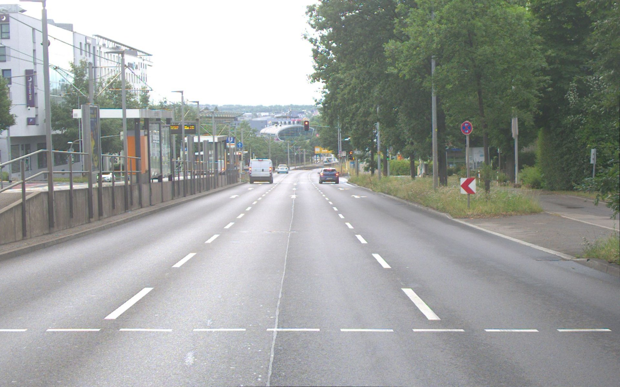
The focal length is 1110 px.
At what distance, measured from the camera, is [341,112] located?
7945cm

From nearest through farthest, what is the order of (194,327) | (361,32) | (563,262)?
(194,327)
(563,262)
(361,32)

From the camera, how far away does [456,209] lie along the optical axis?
35.8 meters

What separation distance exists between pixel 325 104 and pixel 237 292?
65756 millimetres

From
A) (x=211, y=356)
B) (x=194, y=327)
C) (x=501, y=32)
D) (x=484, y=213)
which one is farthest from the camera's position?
(x=501, y=32)

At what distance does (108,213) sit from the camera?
101 ft

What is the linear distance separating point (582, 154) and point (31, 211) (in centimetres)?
3209

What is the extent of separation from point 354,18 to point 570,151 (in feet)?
41.5

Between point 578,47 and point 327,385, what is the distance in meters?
42.8

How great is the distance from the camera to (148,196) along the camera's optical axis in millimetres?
38504

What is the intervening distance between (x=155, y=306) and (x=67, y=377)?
13.6ft

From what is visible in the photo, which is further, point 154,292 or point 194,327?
point 154,292

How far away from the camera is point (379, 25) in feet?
145

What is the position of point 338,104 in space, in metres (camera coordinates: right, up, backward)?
(2.23, 6.10, -79.54)

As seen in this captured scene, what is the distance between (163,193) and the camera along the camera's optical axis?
139ft

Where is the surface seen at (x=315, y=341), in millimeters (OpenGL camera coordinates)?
(72, -1371, -10066)

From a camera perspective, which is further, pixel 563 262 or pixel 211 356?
pixel 563 262

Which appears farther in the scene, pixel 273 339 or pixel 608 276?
pixel 608 276

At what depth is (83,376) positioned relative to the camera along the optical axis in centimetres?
830

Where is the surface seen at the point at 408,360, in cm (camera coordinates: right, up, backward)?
(83, -140, -912)

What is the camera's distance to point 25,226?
2168 centimetres

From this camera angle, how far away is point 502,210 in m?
34.8

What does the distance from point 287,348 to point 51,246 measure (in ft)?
41.4
